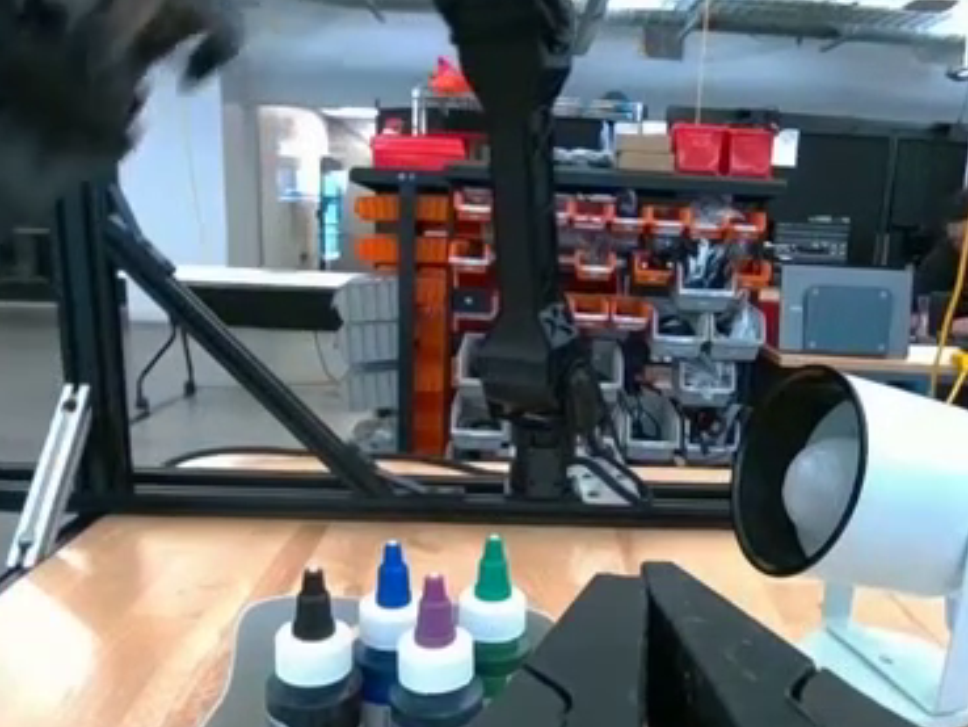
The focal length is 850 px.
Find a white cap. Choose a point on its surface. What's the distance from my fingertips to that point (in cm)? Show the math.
Where the fingertips would meet: at (641, 592), depth ~ 10.9 cm
White cap: at (434, 667), depth ~ 29.0 cm
Ahead = object depth - fingertip depth = 29.0 - 10.9 = 18.1 cm
Right of the fingertips ~ -5.3 cm
Down from the fingertips ~ 5.7 cm
Straight-line distance = sqrt(ahead**2 + right**2 + down**2) = sqrt(18.1**2 + (-5.3)**2 + 5.7**2) = 19.7 cm
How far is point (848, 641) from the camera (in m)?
0.50
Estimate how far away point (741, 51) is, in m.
4.66
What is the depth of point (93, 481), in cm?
68.1
